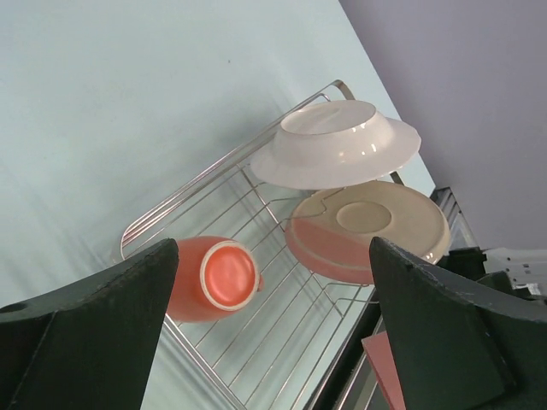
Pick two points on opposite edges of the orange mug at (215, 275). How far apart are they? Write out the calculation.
Real size ≈ 7.0 cm
Edges: (215, 237), (215, 319)
Apparent size = 319 − 237 = 82 px
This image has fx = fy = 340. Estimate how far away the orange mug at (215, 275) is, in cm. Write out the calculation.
Distance from the camera = focal length × real size / apparent size = 340 × 7.0 / 82 = 29.0 cm
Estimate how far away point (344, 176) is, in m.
0.343
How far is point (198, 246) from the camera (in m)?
0.286
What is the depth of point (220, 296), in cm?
26.8
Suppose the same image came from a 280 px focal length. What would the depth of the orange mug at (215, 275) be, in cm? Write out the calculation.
Distance from the camera = focal length × real size / apparent size = 280 × 7.0 / 82 = 23.9 cm
